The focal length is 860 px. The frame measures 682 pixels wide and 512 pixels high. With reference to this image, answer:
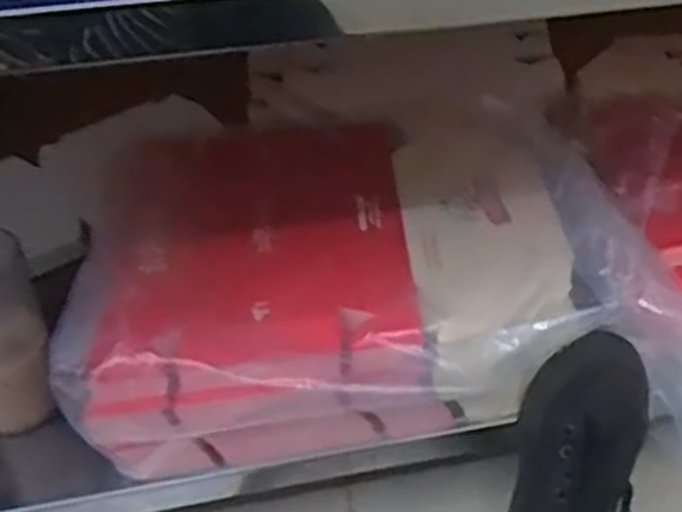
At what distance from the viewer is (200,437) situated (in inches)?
25.20

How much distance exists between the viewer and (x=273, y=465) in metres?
0.672

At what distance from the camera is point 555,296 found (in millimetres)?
660

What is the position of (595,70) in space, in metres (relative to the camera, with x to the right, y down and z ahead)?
(0.276, -0.202, 0.901)

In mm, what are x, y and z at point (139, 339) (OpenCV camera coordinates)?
(-134, 56, 615)

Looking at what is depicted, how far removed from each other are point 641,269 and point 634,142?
0.455 feet

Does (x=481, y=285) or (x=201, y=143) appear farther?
(x=201, y=143)

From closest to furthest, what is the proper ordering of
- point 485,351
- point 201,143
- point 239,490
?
1. point 485,351
2. point 239,490
3. point 201,143

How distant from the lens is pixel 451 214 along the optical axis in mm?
739

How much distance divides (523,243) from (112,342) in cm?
31.7

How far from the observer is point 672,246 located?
0.695 meters

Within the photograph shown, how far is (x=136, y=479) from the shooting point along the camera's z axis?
0.664 metres

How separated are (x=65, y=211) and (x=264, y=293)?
52.5 centimetres

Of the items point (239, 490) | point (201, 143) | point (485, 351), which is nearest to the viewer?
point (485, 351)

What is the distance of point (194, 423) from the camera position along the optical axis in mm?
636

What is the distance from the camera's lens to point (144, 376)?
2.047 ft

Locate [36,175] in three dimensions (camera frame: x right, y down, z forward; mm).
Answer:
(-345, -94, 1052)

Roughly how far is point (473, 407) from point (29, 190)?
63.9 centimetres

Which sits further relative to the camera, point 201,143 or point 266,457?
point 201,143

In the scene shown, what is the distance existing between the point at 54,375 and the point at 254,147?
1.141ft

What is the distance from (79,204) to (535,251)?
0.650m

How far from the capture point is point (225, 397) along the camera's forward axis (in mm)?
627
